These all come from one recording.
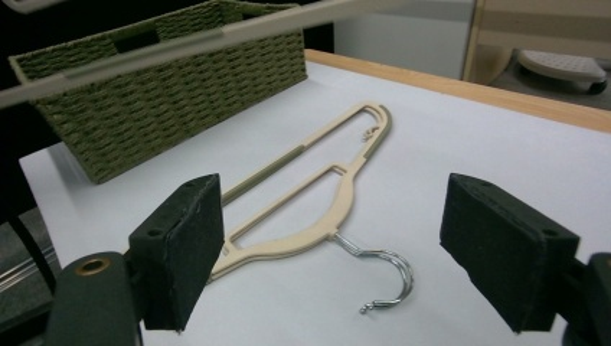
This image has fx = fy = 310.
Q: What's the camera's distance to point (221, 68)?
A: 0.447 metres
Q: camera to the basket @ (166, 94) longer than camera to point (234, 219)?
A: yes
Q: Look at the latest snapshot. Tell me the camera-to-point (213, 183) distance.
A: 0.092 metres
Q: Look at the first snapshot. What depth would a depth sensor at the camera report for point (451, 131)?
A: 0.382 metres
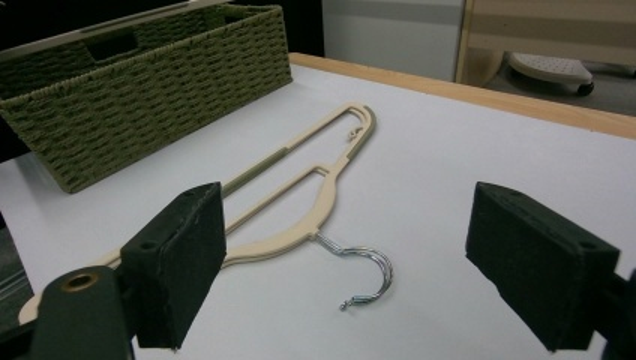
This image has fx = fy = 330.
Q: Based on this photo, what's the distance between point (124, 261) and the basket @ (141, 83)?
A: 0.404 metres
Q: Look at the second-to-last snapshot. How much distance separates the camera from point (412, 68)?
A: 1.575 metres
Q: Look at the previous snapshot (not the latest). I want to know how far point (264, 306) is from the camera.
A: 0.241 metres
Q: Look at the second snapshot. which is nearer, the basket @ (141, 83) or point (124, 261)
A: point (124, 261)
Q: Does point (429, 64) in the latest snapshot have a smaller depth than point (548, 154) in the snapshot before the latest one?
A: no
